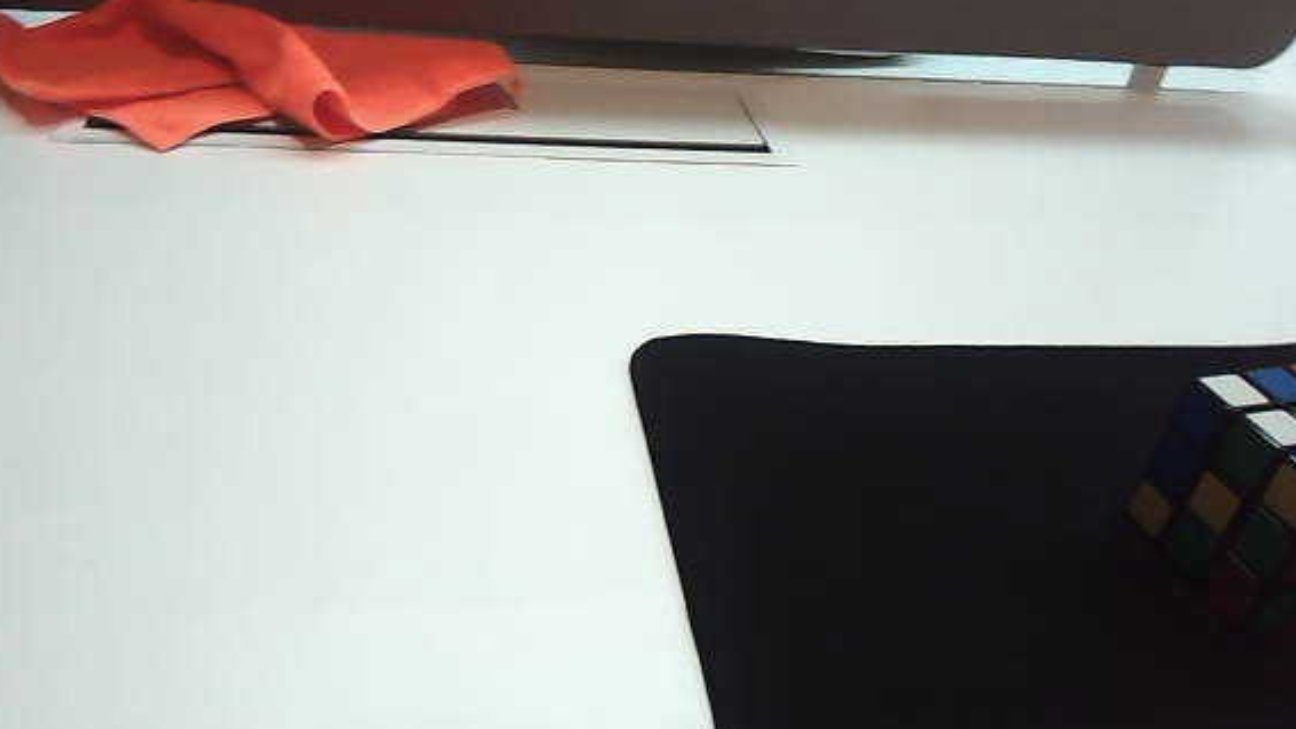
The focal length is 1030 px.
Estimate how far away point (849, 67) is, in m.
0.74
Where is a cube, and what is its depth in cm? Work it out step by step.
Location: (1233, 499)
Edge pixels: (1232, 373), (1232, 620)
Size in the image = 620 - 373 = 247 px
True size ≈ 7.6 cm
Depth = focal length * true size / size in the image = 1030 * 7.6 / 247 = 31.7 cm
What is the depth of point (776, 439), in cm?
37.5
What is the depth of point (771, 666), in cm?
29.0
